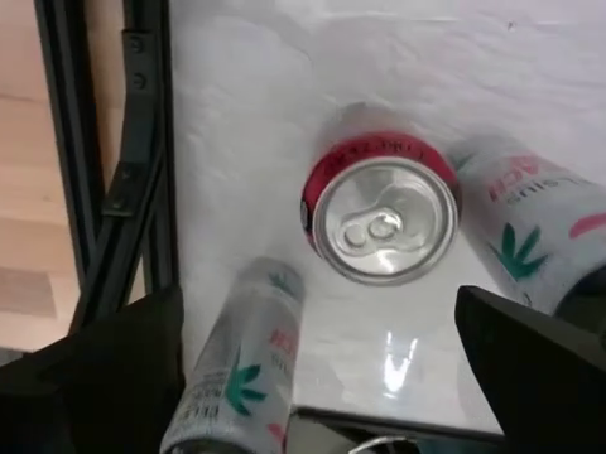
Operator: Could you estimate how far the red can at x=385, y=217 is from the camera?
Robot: About 15.0 cm
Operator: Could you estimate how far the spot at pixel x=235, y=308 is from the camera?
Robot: About 25.8 cm
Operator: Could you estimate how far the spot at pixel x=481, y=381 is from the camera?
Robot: About 9.7 cm
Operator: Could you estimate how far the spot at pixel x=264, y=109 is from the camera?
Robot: About 26.4 cm
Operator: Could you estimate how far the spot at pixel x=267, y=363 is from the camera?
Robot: About 21.3 cm
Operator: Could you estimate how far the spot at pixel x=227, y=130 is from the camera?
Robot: About 27.2 cm
